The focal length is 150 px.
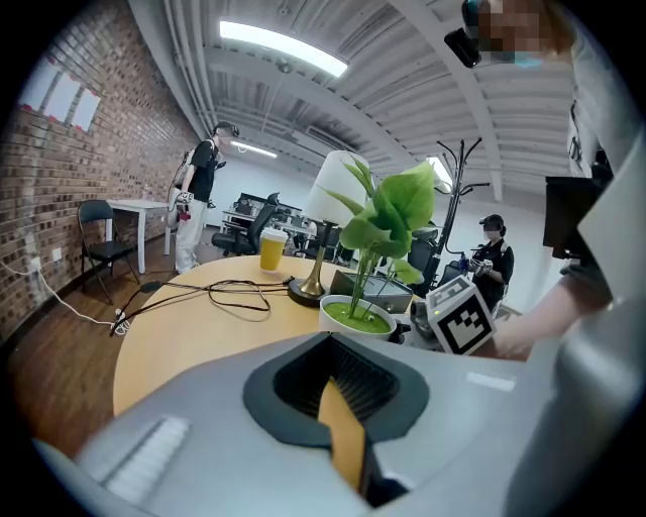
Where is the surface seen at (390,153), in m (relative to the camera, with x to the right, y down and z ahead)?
(1.258, -2.031, 2.502)

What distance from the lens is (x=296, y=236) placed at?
396.6 cm

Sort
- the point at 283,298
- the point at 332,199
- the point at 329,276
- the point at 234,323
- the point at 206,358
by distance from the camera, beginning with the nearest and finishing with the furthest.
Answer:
the point at 206,358, the point at 234,323, the point at 332,199, the point at 283,298, the point at 329,276

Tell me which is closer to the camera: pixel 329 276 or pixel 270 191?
pixel 329 276

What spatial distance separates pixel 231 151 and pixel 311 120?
9.281 feet

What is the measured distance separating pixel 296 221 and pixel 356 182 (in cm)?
365.5

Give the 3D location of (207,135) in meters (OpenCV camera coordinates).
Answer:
(-2.922, -3.044, 2.602)

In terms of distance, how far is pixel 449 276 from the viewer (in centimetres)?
277.5

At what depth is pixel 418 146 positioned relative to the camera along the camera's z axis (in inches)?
88.39

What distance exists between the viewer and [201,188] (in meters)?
1.18

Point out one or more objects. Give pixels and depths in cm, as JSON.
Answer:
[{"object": "pot", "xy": [358, 315], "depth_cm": 22.1}, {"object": "yellow cup", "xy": [270, 248], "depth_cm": 47.3}]

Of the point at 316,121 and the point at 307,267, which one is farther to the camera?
the point at 316,121

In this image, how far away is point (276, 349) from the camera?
8.0 cm

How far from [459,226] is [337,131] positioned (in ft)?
11.19

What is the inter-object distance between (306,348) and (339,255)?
4.28 meters

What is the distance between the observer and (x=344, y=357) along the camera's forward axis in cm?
8.3

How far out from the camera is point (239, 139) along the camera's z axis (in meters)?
3.56

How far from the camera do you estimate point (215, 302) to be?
269 mm
